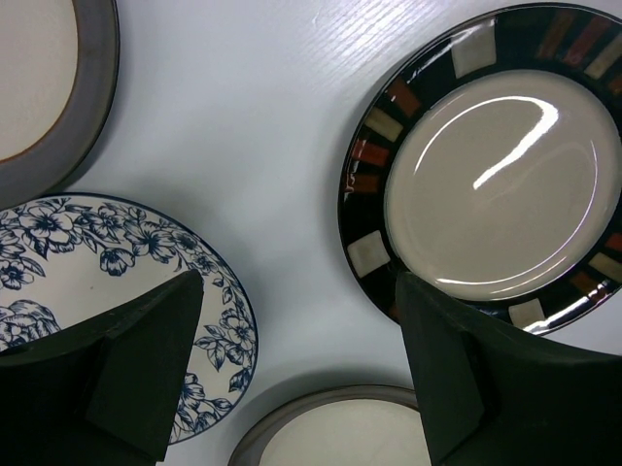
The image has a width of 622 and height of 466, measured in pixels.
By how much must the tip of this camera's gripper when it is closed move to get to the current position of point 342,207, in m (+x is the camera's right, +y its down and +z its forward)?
(0.024, -0.035, 0.092)

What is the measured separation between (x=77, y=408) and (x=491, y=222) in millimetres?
259

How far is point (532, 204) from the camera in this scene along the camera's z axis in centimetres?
26.1

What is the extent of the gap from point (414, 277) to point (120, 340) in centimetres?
9.5

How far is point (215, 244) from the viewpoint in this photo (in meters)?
0.271

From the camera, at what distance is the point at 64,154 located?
0.721ft

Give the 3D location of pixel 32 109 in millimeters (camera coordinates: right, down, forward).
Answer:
(-167, -73, 222)

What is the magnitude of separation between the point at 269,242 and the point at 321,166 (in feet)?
0.214

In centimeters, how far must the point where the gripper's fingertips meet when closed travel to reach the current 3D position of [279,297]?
14.4

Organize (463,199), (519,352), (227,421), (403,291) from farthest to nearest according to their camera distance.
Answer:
1. (227,421)
2. (463,199)
3. (403,291)
4. (519,352)

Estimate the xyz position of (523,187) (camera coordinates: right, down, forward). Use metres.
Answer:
(0.142, -0.031, 0.257)

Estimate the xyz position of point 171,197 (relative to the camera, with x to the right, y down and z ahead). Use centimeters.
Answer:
(-9.8, -2.4, 25.8)

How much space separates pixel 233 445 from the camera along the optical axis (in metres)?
0.338

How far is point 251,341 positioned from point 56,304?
145 mm

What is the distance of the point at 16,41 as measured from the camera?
0.213 meters

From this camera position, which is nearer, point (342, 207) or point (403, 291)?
point (403, 291)

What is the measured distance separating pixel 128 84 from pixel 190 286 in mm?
161

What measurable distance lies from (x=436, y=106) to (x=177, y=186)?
0.175 m

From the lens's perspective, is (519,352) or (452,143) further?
(452,143)

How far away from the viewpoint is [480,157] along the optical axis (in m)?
0.249

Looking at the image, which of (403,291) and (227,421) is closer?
(403,291)

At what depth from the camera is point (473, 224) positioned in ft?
0.869

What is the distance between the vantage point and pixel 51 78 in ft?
0.714

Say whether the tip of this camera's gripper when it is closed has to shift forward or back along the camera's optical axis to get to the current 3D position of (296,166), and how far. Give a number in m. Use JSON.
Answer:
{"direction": "forward", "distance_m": 0.105}

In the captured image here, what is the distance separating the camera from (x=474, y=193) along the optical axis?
0.257 meters

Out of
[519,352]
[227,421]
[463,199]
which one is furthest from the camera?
[227,421]

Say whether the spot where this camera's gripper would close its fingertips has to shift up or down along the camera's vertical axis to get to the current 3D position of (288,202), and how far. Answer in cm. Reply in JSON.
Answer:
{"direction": "up", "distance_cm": 4.0}
